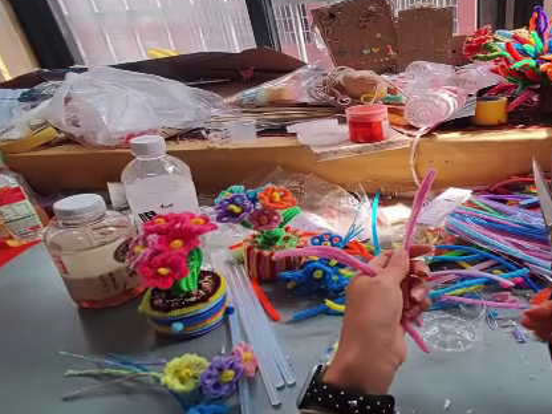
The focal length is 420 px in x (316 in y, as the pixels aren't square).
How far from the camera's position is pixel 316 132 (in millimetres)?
629

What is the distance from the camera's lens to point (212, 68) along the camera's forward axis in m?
1.024

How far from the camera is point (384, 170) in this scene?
66.1cm

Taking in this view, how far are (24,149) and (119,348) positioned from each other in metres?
0.580

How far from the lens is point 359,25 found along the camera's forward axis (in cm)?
103.9

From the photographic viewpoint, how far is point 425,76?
671mm

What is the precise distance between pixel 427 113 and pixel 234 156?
31.1 centimetres

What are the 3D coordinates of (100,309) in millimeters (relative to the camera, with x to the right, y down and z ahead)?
(-178, 139, 541)

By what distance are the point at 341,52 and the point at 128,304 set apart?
958mm

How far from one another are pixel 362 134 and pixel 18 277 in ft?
1.522

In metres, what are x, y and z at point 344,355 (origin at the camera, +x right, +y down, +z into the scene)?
(0.044, 0.117, 0.273)

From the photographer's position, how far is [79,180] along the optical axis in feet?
2.931

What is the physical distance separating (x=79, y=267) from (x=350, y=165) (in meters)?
0.387

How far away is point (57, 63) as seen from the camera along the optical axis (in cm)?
146.4

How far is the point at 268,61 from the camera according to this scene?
0.974 m

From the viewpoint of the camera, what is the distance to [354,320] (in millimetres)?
283

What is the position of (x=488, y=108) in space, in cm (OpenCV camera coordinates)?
(33.2, -20.3, 58.8)

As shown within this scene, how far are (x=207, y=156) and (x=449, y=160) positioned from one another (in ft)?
1.228
